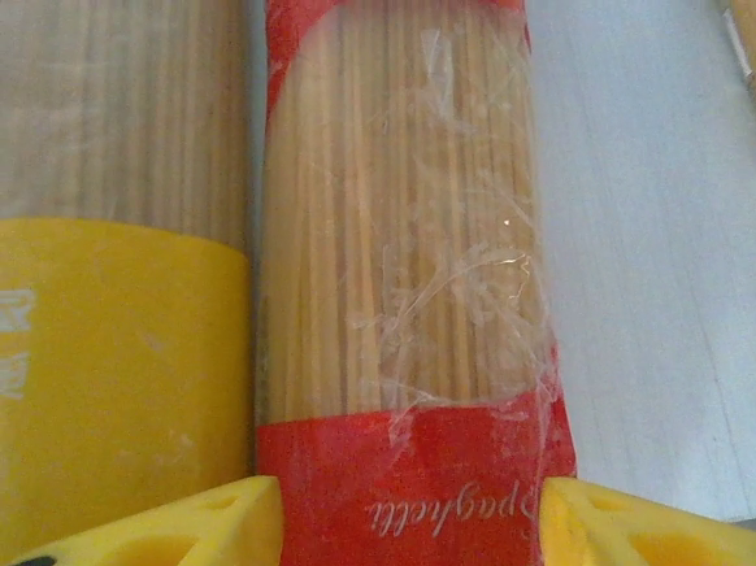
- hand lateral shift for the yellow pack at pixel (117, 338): 6 cm to the left
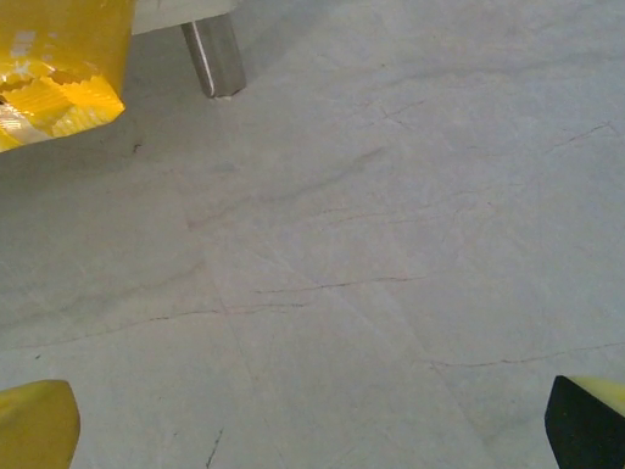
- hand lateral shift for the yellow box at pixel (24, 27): 9 cm to the left
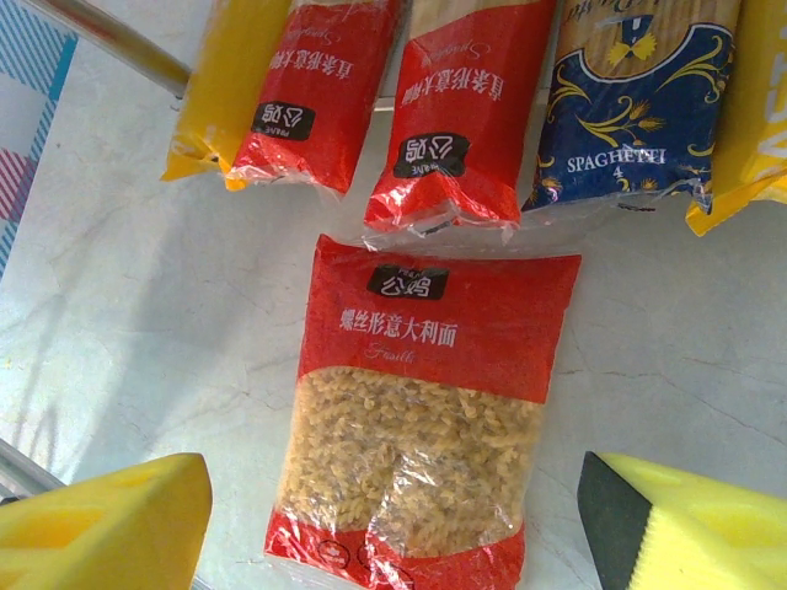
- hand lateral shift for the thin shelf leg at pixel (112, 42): 19 cm to the left
